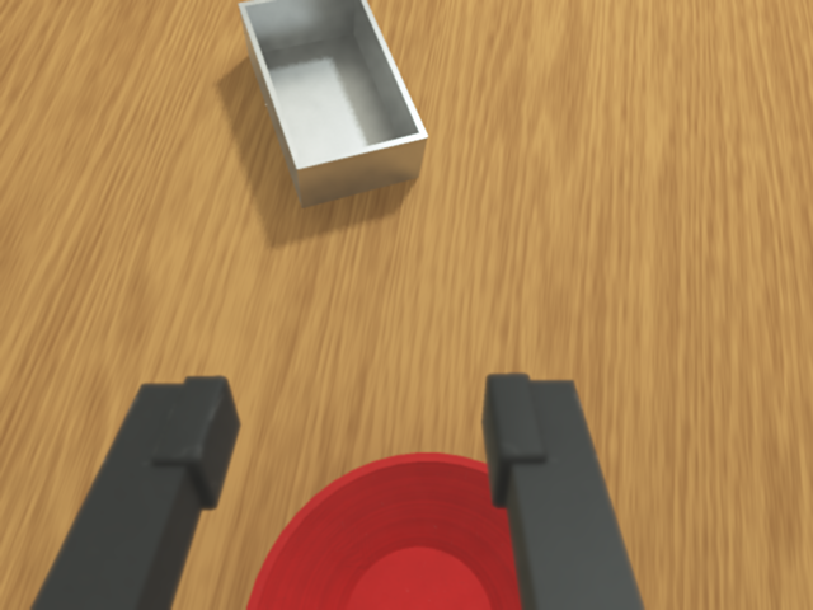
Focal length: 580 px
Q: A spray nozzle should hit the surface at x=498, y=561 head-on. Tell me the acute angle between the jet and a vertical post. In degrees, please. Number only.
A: 46
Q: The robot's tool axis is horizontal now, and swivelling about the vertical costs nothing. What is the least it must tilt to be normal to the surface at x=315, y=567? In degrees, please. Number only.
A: 43
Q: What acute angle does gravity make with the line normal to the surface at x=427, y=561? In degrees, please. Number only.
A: 0
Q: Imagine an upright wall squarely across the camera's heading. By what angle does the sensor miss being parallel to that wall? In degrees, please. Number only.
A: 68
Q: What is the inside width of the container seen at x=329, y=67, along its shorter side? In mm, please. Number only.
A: 61
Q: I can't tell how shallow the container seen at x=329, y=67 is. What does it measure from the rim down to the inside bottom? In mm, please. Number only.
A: 34
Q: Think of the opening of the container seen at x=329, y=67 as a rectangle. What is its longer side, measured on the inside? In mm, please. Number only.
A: 102
